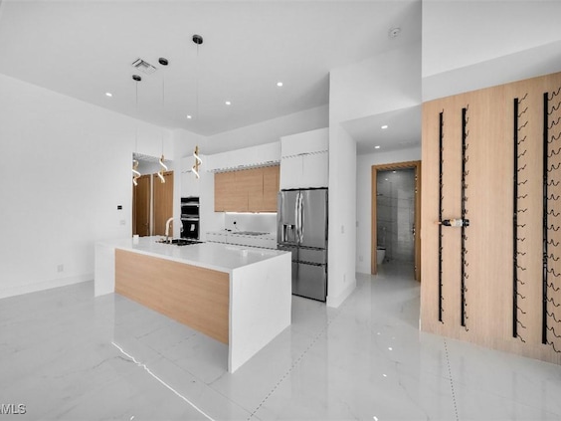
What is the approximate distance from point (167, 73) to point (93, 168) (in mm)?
2471

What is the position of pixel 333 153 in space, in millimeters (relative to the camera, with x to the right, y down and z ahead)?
(728, -783, 3256)

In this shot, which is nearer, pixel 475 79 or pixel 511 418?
pixel 511 418

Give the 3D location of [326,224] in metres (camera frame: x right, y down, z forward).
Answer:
(0.67, 0.20, 3.47)

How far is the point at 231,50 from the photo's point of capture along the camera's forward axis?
2.79m

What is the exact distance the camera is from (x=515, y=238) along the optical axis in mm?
2219

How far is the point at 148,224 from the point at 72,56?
4247mm

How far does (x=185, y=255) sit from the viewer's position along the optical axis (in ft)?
7.75

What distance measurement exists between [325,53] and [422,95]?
1.23 m

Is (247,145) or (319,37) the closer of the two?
(319,37)

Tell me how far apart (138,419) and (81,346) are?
4.06 ft

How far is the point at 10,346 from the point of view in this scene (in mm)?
2134

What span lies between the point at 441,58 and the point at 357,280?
11.9 ft

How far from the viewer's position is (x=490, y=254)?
232cm

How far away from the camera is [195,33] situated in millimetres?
2514

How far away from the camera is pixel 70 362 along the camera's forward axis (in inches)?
76.1

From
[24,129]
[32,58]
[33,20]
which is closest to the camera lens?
[33,20]

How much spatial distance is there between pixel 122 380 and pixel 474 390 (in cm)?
261

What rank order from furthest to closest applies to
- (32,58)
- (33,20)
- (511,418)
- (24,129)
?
(24,129) > (32,58) > (33,20) > (511,418)

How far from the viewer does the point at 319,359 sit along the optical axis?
2075 mm

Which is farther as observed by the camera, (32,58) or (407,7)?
(32,58)

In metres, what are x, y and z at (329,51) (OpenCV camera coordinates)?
(0.59, -1.91, 2.84)

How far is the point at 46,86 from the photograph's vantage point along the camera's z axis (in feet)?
12.0
